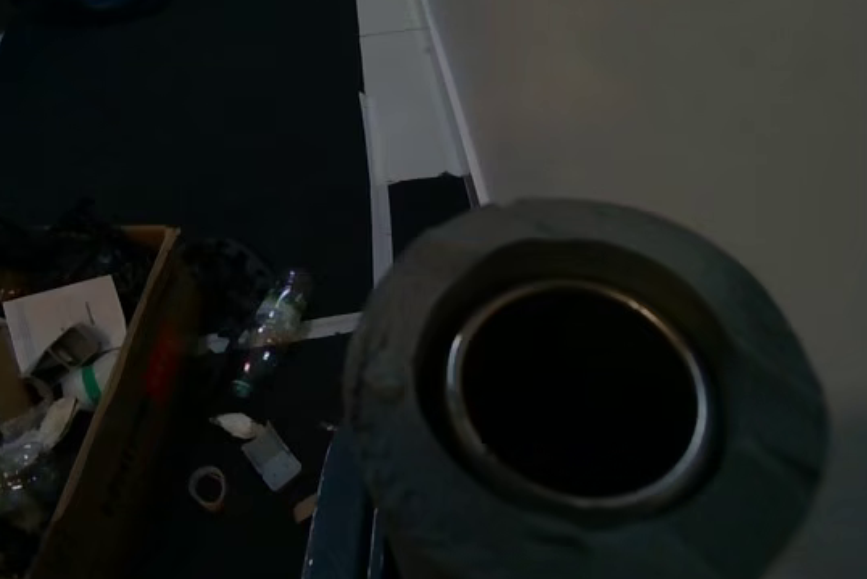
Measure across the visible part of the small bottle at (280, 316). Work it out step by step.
True size ≈ 19.7 cm
Edge pixels: (241, 395), (303, 271)
Size in pixels = √((303 - 241)² + (395 - 271)²) = 139 px
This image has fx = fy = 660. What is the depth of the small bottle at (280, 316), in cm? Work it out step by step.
Depth = focal length · true size / size in pixels = 660 · 19.7 / 139 = 93.5 cm
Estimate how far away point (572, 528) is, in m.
0.073
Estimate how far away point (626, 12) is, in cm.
41.5
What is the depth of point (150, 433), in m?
0.822
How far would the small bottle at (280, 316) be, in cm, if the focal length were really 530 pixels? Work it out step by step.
Depth = focal length · true size / size in pixels = 530 · 19.7 / 139 = 75.1 cm
